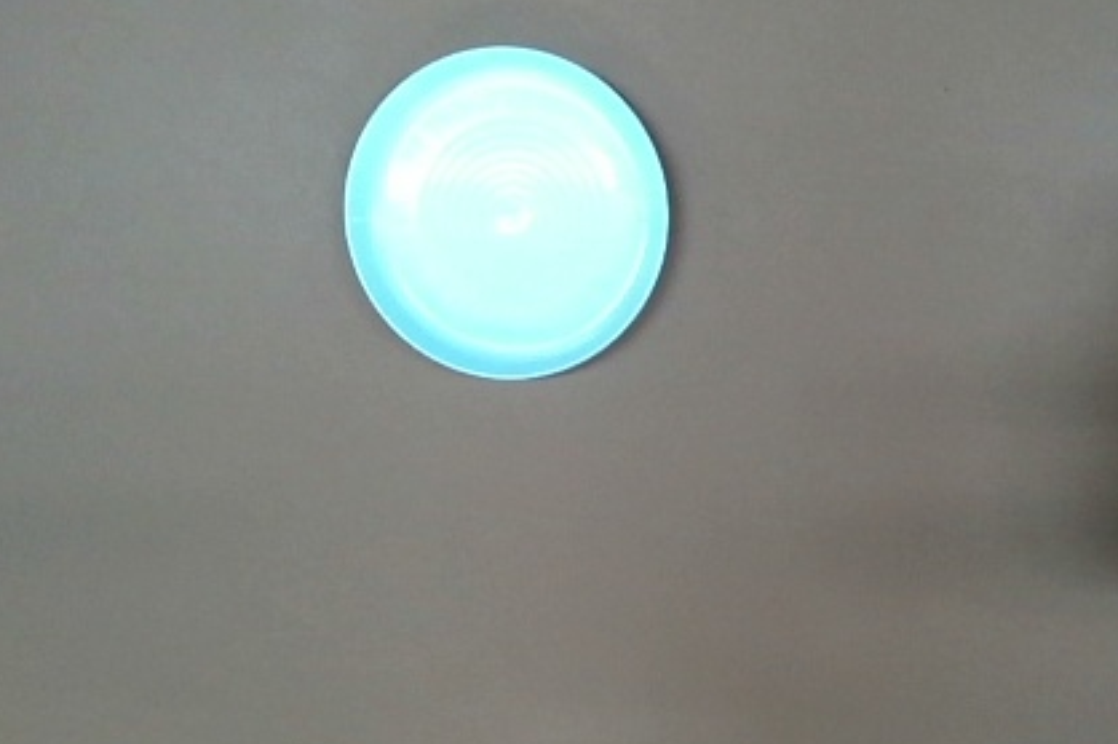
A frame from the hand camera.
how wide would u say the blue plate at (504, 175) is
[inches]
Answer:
7 inches.
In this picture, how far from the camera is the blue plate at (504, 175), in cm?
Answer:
59 centimeters.
